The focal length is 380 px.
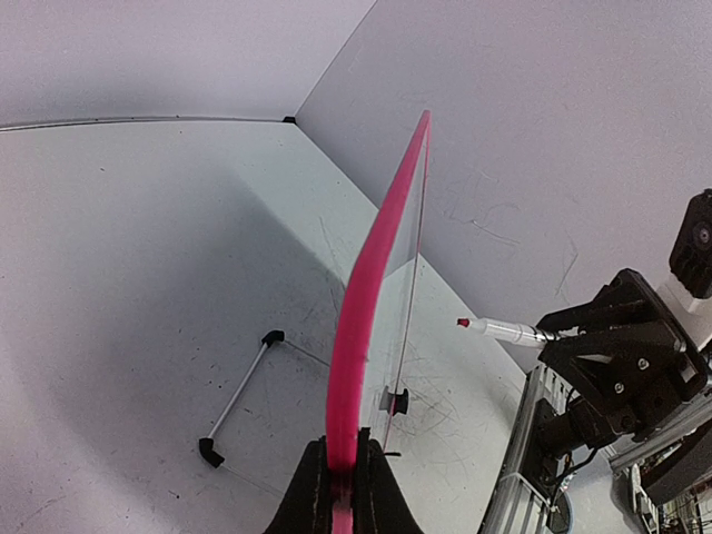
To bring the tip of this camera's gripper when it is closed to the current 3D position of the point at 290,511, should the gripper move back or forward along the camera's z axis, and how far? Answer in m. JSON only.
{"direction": "back", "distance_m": 0.032}

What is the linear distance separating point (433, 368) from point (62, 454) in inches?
17.58

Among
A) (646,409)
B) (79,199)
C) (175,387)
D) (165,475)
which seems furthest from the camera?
(79,199)

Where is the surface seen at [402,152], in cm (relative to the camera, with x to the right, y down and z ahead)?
(11.0, -21.1, 72.2)

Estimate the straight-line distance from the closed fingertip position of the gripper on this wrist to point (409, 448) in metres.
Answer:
0.34

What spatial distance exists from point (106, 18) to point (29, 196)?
0.25 m

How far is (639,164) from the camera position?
1.631ft

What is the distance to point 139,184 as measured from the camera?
16.14 inches

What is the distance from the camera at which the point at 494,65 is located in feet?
1.93

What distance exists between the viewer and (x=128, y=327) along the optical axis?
11.47 inches

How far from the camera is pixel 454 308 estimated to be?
64.9 centimetres

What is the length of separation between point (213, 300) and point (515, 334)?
29.6 centimetres

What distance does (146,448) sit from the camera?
235mm

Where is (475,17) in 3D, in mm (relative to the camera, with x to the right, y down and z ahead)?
(239, -449, 576)

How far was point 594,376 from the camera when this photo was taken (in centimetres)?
18.2

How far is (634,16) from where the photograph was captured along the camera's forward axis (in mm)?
422

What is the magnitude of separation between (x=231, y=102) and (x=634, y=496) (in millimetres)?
1177

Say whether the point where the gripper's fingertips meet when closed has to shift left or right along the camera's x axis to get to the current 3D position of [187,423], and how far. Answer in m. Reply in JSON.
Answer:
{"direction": "left", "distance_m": 0.129}

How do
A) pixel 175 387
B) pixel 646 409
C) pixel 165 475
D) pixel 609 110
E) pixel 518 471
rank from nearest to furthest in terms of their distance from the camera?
pixel 646 409 < pixel 165 475 < pixel 175 387 < pixel 518 471 < pixel 609 110

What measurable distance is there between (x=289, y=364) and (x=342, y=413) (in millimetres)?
315

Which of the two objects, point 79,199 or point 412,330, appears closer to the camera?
point 79,199

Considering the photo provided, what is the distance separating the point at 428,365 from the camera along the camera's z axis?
0.50m

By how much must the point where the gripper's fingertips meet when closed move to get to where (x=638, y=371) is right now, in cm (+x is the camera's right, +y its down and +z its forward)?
(16.3, 1.0, 6.9)

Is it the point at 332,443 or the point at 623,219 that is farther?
the point at 623,219

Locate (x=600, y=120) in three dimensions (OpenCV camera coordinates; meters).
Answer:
(0.432, -0.237, 0.516)

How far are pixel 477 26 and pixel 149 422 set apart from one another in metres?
0.76

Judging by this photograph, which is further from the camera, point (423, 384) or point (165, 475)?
point (423, 384)
